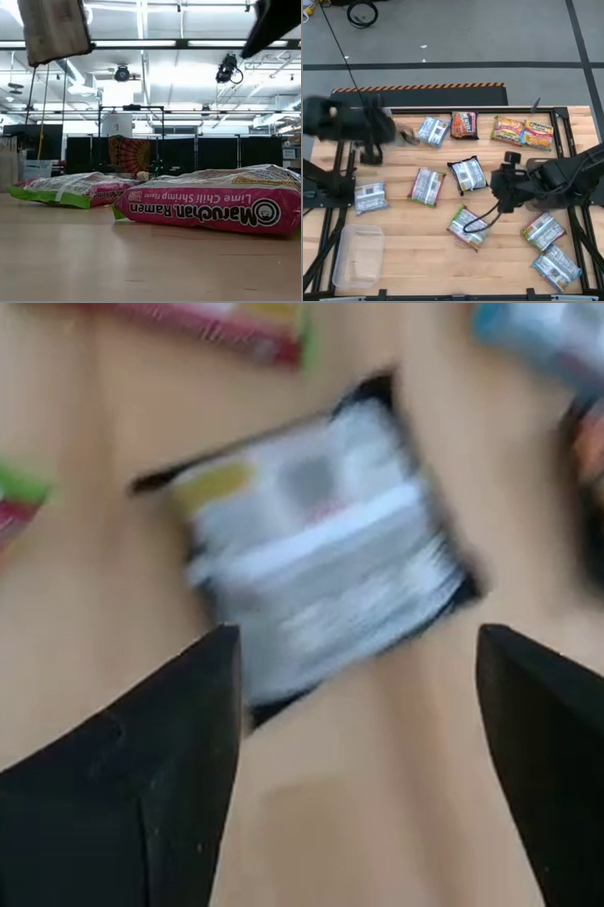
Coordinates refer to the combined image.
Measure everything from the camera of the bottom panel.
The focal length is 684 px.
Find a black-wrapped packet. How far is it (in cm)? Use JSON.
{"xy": [313, 555], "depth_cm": 29.2}
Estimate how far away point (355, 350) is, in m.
0.375
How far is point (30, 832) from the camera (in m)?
0.038
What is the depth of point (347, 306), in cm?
38.2
